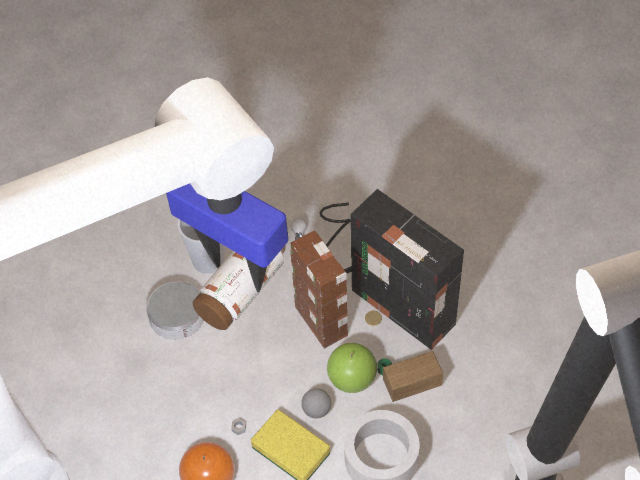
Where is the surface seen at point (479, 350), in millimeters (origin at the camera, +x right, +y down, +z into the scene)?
(235, 163, 2010)

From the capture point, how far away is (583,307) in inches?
52.36

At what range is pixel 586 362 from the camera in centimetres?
142.1

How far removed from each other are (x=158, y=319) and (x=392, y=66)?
2.042 ft

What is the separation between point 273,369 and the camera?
6.571 ft

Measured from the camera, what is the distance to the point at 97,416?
77.53 inches

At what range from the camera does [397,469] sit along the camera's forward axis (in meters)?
1.86

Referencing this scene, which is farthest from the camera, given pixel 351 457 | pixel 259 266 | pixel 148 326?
pixel 148 326

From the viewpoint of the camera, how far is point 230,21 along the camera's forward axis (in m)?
2.38

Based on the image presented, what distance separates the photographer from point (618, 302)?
1.27 meters

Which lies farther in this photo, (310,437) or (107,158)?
(310,437)

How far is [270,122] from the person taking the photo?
2.25 metres

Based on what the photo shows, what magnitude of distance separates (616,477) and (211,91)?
2.649 ft

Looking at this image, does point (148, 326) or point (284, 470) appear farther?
point (148, 326)

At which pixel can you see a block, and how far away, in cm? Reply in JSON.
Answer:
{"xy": [412, 376], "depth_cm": 194.4}

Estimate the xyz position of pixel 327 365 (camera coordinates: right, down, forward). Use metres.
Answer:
(0.011, 0.180, 1.957)

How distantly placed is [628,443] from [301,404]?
464 mm

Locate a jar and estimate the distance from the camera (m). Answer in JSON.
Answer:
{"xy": [230, 291], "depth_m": 1.791}

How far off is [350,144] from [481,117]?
0.22 m
